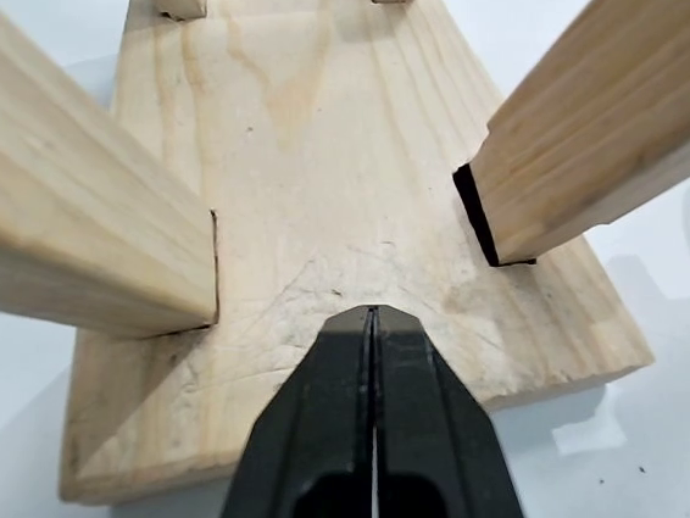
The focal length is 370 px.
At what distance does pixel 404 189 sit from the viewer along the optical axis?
0.409ft

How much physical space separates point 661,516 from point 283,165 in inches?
6.04

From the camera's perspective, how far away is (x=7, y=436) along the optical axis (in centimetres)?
10.0

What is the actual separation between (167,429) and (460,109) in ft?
0.468

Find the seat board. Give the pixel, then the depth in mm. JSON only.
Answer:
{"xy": [326, 218], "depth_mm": 119}

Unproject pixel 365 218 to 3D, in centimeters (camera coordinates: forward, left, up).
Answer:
(11.9, -0.7, 1.3)

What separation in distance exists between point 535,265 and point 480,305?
0.024 meters

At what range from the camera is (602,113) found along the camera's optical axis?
7.9 centimetres

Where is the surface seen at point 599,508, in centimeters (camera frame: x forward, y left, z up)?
(9.1, -6.9, -6.8)

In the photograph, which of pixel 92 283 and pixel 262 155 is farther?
pixel 262 155

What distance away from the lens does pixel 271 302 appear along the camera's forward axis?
101mm

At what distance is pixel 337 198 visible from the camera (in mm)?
123

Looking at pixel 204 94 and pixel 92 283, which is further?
pixel 204 94

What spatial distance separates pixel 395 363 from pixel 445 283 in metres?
0.046

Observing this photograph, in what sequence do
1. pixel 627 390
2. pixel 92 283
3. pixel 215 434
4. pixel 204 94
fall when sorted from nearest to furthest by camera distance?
pixel 92 283 < pixel 215 434 < pixel 627 390 < pixel 204 94

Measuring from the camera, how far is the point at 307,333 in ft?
0.317

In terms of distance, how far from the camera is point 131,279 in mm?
70

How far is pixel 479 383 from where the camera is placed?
91mm
